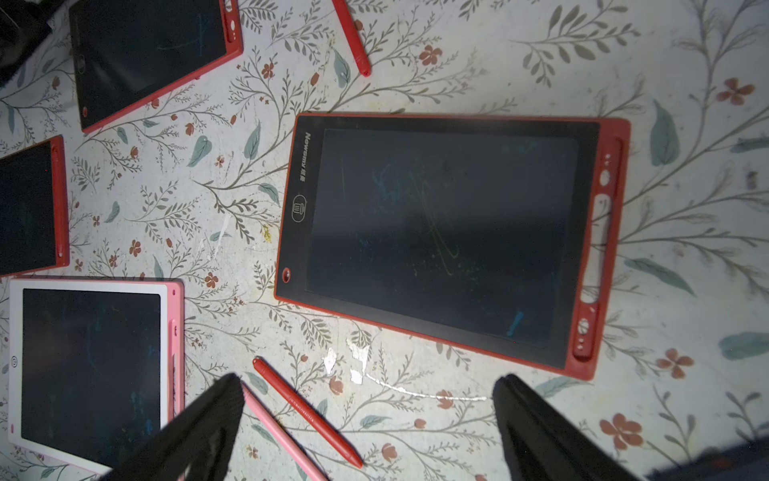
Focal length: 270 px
### Vertically, in the gripper's view, how far is the pink stylus @ [282, 432] from the jaws' center line? Tell me briefly.
14.3 cm down.

### sideways + vertical offset from gripper axis to the red stylus @ [305, 412]
Tell me briefly.
Move 5.4 cm left and 12.2 cm down.

### Relative to where the hand is now, is the pink stylus @ [282, 432] left or right? Tell me briefly.
It's left for the pink stylus @ [282, 432].

### The pink stylus @ [282, 432] — how far ahead of the fingertips along the approach axis? Tell me briefly.
6.6 cm along the approach axis.

